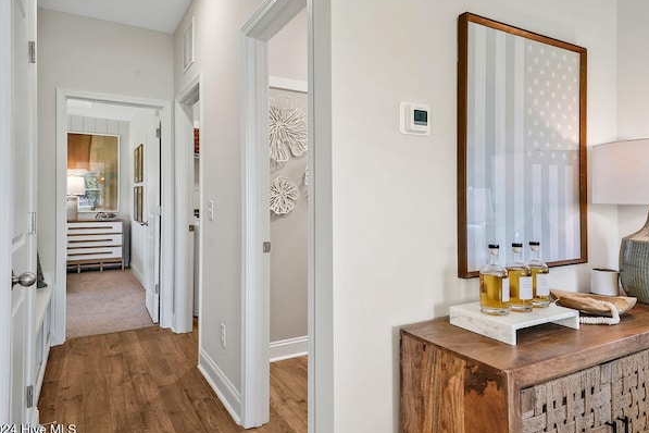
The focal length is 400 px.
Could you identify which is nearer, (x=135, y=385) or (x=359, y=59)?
(x=359, y=59)

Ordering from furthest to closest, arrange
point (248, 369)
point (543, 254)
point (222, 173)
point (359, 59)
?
point (222, 173)
point (248, 369)
point (543, 254)
point (359, 59)

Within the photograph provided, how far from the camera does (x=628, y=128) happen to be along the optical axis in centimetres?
196

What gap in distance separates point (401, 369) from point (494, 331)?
0.32 metres

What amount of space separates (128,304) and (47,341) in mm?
1474

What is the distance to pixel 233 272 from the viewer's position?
221 centimetres

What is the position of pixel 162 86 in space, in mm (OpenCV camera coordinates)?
(-1460, -1170, 3565)

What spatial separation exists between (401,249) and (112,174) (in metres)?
6.63

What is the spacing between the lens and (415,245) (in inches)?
54.2

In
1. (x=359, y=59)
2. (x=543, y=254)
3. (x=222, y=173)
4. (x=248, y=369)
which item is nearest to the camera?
(x=359, y=59)

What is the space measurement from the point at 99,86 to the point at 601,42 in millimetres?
3547

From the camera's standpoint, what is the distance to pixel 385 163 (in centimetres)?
131

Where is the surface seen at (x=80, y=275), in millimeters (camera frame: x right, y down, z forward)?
(-3642, 886, 5899)

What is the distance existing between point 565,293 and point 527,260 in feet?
0.61

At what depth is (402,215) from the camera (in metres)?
1.35

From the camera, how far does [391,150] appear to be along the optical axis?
4.36 feet

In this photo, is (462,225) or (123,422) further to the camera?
(123,422)

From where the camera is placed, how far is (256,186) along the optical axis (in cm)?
202

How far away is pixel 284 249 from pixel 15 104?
1.83 m

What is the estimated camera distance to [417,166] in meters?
1.38

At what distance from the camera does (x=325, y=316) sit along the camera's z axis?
1257mm

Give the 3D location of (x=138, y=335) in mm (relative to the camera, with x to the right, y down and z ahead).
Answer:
(-1601, 1025, 3397)

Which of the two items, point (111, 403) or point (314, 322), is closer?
point (314, 322)
